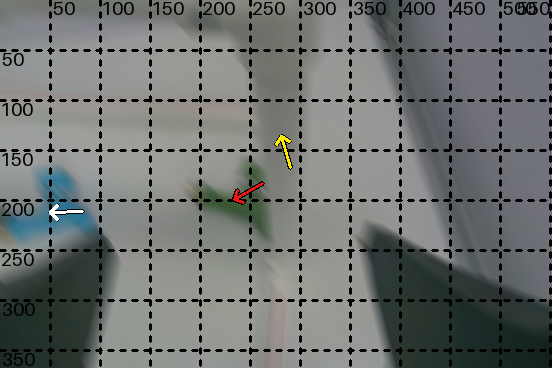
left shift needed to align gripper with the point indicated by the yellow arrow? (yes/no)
No.
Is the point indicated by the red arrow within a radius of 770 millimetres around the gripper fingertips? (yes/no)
Yes.
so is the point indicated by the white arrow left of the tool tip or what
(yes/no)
Yes.
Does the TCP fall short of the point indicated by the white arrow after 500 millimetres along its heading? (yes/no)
No.
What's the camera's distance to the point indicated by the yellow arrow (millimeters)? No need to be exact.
225 millimetres.
